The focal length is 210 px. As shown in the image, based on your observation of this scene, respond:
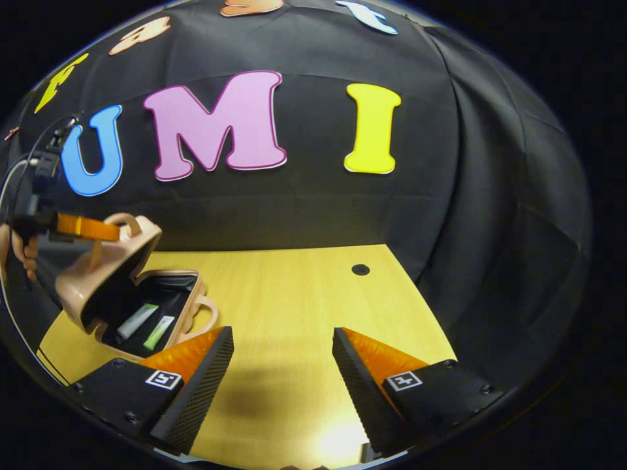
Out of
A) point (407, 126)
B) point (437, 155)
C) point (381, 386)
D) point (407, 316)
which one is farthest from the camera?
point (437, 155)

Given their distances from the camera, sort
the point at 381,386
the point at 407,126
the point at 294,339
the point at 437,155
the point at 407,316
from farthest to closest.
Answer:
1. the point at 437,155
2. the point at 407,126
3. the point at 407,316
4. the point at 294,339
5. the point at 381,386

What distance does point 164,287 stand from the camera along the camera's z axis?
0.47 metres

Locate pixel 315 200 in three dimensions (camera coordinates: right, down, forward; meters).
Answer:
(0.006, -0.114, 0.594)

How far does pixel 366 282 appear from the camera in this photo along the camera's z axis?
0.58 m

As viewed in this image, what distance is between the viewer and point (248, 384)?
276 mm

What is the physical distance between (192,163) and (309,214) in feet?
1.22

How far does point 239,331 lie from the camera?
15.73 inches

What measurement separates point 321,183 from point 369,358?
0.52m

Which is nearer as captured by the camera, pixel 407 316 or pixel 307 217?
pixel 407 316

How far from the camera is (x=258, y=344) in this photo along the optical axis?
0.37m

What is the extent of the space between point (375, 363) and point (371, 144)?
0.57 metres

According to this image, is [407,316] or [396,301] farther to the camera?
[396,301]

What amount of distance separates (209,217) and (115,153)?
0.39m

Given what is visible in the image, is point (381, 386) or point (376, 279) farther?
point (376, 279)

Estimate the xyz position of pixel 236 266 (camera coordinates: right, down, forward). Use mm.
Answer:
(-241, 114, 622)

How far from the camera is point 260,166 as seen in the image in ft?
1.61

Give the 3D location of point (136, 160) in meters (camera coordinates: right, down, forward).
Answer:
(-0.469, -0.242, 0.379)

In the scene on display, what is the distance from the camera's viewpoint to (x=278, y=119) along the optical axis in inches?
16.95

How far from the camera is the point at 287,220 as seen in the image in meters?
0.63

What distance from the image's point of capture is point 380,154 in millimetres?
537

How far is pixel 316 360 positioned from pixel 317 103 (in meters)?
0.66

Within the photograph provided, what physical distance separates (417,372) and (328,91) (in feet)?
1.94
